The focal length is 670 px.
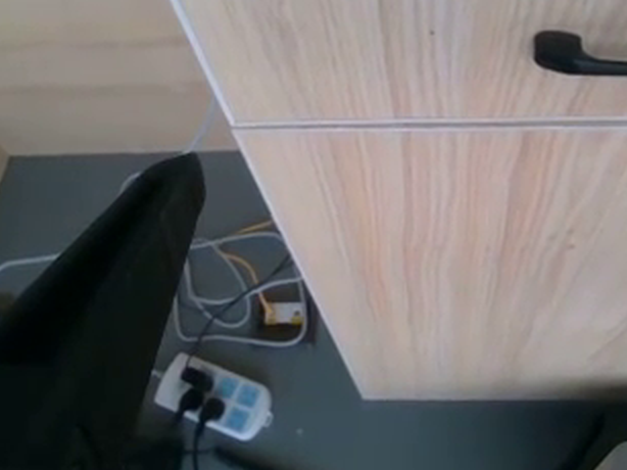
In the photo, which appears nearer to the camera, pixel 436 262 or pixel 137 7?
pixel 436 262

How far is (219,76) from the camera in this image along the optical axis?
33.8 centimetres

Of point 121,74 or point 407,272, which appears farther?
point 121,74

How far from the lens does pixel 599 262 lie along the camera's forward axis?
0.510 m

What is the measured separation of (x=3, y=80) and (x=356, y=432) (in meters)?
0.756

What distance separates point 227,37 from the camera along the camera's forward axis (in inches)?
12.27

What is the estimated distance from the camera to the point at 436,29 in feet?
0.961

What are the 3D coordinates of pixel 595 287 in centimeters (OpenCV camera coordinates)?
(24.3, 4.6, 55.7)

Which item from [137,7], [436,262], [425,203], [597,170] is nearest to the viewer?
[597,170]

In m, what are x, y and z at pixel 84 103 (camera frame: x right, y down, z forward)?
(-0.357, -0.211, 1.140)

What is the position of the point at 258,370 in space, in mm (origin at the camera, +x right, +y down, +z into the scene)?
(-78, 208, 1079)

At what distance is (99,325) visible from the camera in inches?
3.66

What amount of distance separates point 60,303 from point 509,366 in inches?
30.34

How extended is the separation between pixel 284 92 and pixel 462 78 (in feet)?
0.294

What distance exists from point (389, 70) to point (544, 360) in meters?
0.561

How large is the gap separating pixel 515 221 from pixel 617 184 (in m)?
0.078

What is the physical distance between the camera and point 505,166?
392 mm

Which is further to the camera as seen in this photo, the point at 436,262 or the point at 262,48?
the point at 436,262

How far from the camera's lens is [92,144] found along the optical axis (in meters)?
1.244

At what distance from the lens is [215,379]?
1.062m

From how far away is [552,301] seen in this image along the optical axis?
0.593 metres

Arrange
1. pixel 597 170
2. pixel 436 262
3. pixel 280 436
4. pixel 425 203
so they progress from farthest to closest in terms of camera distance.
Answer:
pixel 280 436 > pixel 436 262 > pixel 425 203 > pixel 597 170

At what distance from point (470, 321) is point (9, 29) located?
2.514 ft
